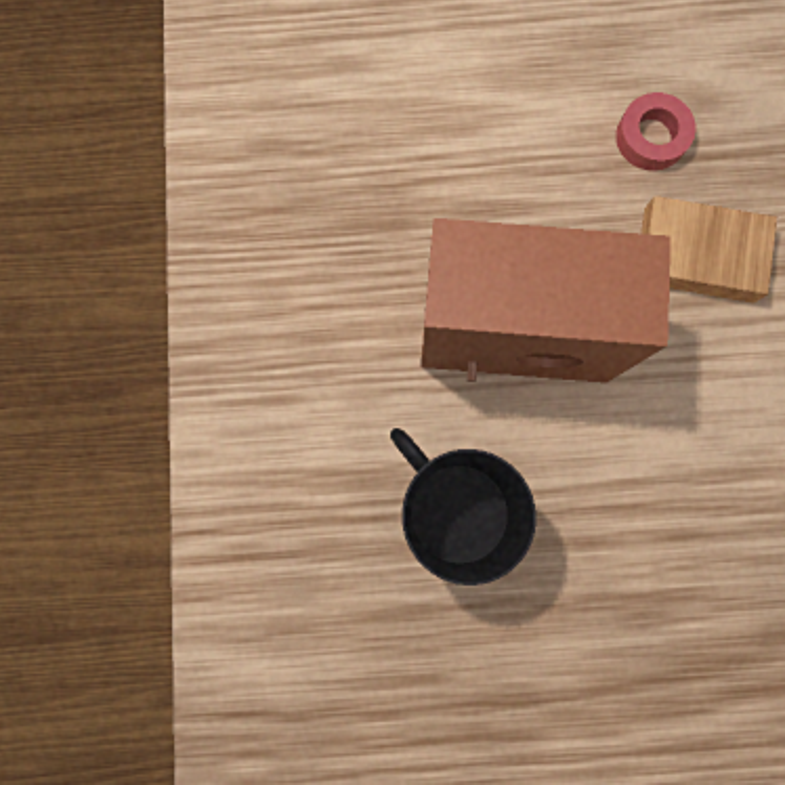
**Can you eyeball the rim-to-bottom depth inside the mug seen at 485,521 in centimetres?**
9 centimeters

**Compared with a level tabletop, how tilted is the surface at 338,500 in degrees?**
0 deg

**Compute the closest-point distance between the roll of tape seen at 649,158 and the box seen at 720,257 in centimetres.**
3 centimeters

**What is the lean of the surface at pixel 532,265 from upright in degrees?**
90 deg

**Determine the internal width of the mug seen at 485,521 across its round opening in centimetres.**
8 centimeters

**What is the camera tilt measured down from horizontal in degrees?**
81 deg

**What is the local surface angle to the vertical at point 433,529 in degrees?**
90 deg

